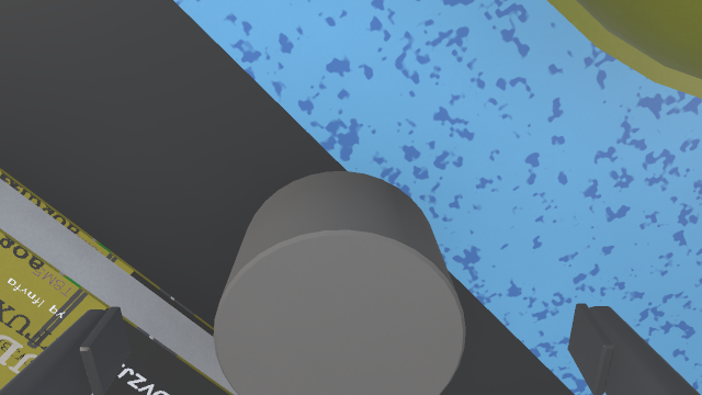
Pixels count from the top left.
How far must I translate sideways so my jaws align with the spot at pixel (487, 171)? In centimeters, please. Maybe 4.0 cm right.
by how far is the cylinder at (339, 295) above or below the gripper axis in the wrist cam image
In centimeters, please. Shift 1.2 cm up to line up.
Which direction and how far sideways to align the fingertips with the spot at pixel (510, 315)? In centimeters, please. 5.2 cm right, more or less.
